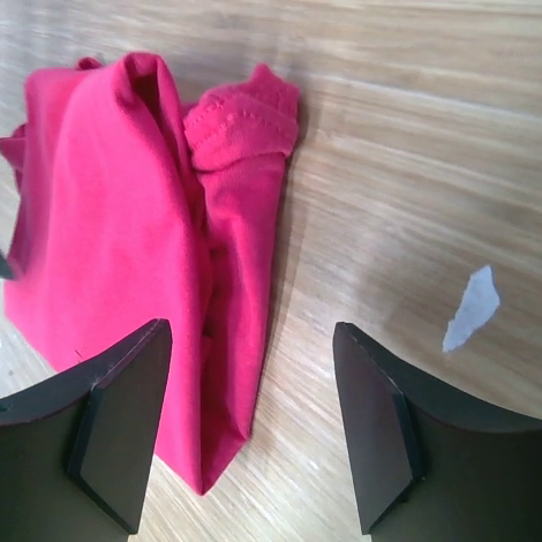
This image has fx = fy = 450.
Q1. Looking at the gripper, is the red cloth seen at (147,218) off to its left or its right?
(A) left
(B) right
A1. A

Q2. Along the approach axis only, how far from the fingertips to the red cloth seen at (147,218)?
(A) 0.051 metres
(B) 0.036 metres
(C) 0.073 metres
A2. A

